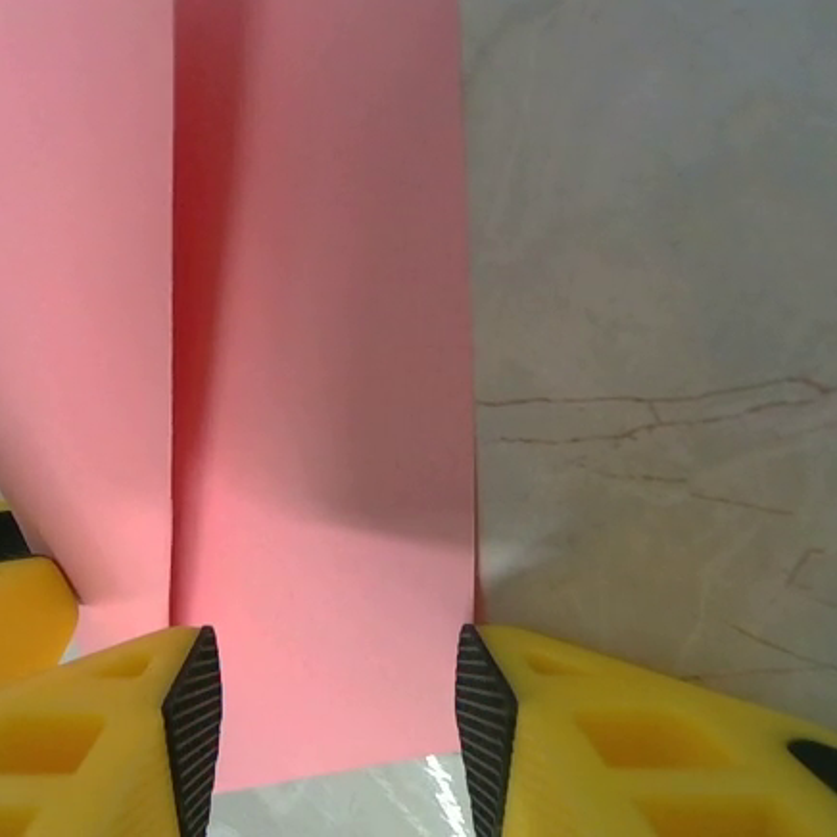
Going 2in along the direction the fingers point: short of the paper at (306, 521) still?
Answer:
no
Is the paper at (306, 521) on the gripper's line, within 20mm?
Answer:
yes
